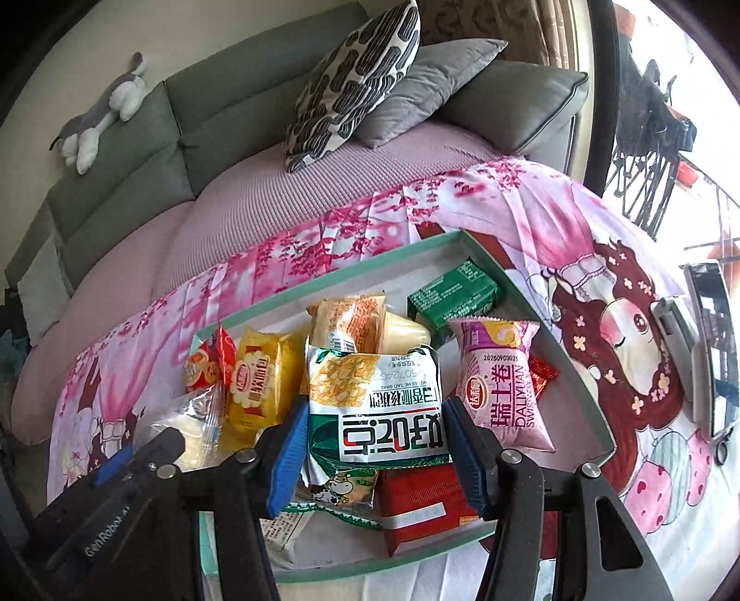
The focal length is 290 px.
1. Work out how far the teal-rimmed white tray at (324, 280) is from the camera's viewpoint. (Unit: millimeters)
257mm.
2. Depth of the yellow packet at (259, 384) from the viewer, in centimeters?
17.6cm.
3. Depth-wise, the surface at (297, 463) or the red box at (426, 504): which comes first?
The surface at (297, 463).
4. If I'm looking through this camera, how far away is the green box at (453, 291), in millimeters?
216mm.
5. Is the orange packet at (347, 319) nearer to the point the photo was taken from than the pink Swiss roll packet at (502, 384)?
No.
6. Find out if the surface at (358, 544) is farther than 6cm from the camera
Yes.
